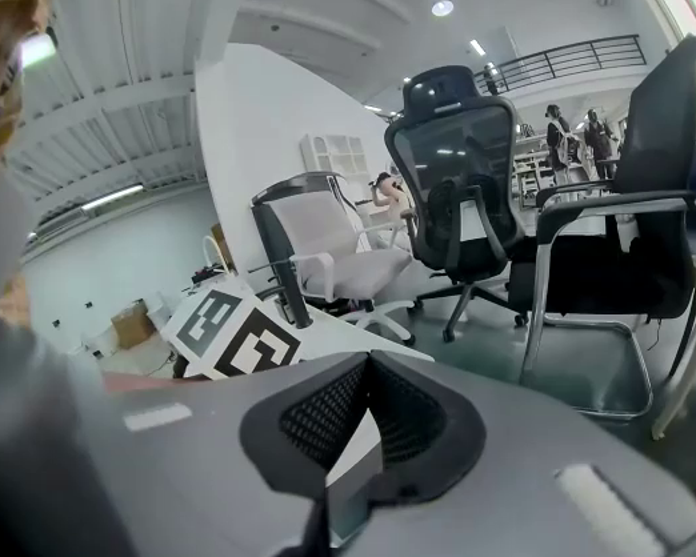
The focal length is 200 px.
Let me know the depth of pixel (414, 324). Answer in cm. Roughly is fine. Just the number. 112
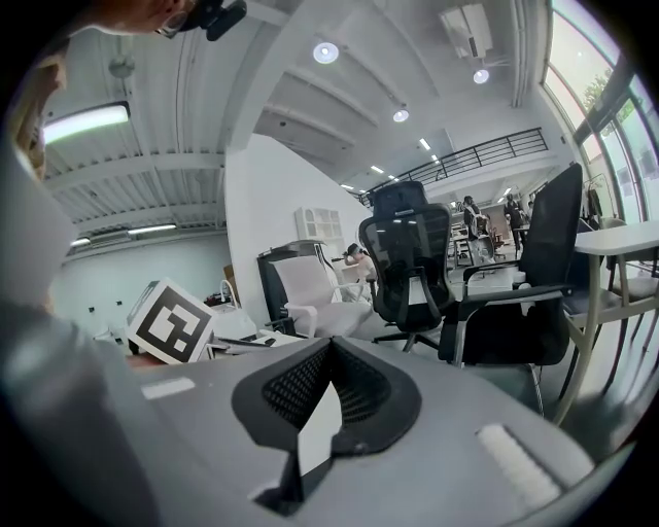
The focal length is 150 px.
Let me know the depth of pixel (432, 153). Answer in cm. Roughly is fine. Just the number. 492
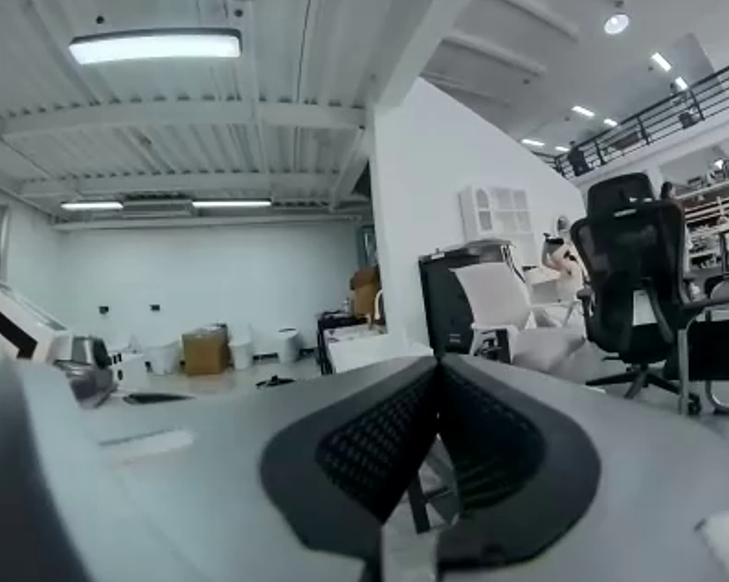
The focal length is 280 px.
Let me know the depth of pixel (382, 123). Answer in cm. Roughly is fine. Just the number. 202
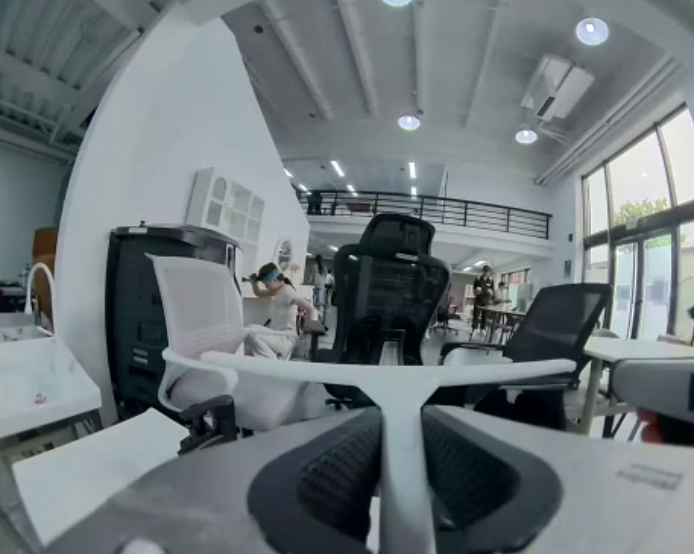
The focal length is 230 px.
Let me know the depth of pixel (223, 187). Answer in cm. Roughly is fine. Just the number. 247
